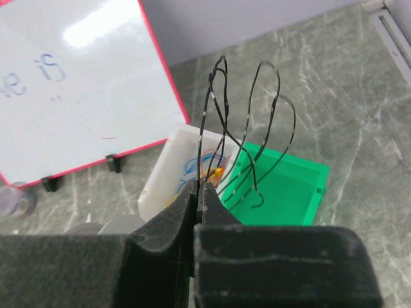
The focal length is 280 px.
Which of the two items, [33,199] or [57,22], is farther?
[33,199]

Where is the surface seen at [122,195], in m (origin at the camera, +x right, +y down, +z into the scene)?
(-0.157, 0.078, 0.531)

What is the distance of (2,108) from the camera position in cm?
51.5

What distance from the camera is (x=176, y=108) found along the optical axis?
48.3 centimetres

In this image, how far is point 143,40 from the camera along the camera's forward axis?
0.44 meters

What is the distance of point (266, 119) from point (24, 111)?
441 millimetres

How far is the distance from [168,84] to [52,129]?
0.24 m

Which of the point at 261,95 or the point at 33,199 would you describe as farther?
the point at 33,199

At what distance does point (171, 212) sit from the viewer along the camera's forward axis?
9.7 cm

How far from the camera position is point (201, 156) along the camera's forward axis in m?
0.49

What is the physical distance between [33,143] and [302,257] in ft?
2.02

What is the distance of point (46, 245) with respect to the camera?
33 millimetres

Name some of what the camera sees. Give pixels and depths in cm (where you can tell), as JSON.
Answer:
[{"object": "white bin", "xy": [167, 173], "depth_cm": 45.6}, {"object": "thin black cable", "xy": [249, 110]}, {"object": "green bin", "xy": [294, 192], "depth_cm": 42.9}]

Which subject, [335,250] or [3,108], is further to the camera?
[3,108]

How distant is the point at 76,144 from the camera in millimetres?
532

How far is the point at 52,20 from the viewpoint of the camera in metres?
0.44

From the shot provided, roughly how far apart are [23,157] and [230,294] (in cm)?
64.2

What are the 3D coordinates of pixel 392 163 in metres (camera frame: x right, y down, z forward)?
(0.278, 0.015, 0.404)
